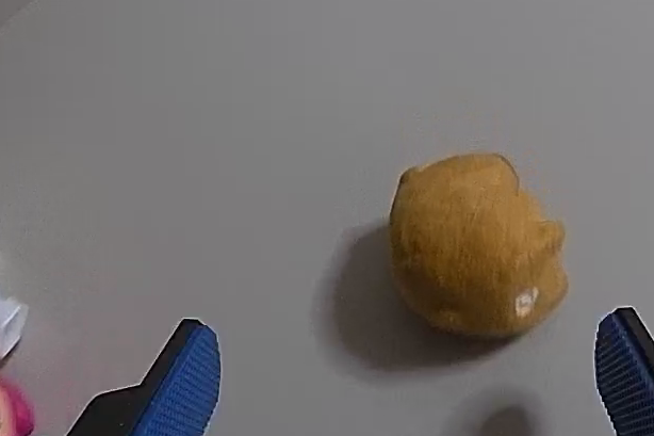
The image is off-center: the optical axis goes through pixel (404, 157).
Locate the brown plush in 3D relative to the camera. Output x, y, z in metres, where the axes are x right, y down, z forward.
(0.015, 0.019, 0.135)
